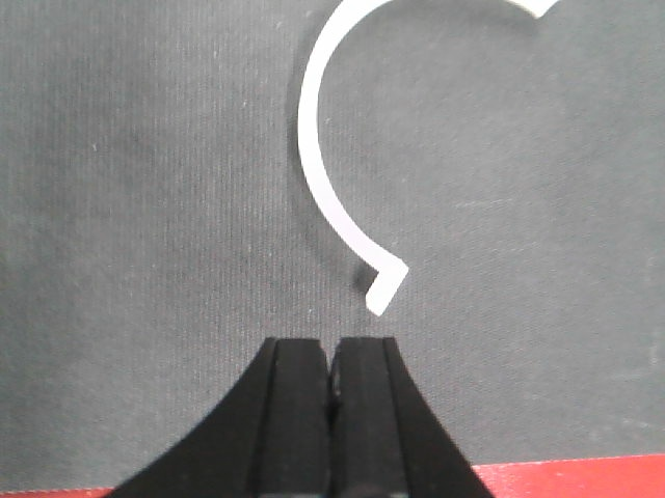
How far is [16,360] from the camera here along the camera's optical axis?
0.758ft

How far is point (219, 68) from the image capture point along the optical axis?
245mm

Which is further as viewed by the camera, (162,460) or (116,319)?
(116,319)

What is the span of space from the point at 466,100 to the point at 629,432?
19.4cm

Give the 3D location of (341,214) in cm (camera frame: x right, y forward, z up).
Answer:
(0.9, 23.7, 0.6)

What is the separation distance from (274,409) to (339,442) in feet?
0.043

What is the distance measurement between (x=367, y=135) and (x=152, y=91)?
0.341 ft

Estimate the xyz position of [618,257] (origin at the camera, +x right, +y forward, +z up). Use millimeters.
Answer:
(156, 272, -17)

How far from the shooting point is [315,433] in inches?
3.14

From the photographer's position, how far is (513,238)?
0.264m

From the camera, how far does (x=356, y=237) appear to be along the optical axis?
0.777ft

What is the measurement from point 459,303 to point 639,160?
0.404ft

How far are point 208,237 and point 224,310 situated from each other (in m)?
0.036

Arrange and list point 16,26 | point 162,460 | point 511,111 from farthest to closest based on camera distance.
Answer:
point 511,111
point 16,26
point 162,460

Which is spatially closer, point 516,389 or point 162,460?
point 162,460

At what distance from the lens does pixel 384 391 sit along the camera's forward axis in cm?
9.0

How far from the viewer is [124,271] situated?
23.8 centimetres

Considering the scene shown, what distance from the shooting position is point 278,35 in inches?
9.79

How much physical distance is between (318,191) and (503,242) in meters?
0.101

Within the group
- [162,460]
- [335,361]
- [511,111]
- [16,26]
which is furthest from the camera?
[511,111]

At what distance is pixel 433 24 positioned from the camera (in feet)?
0.848

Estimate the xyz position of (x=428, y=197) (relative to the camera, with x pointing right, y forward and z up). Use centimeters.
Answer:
(5.4, 25.9, 1.4)

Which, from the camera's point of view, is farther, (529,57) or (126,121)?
(529,57)
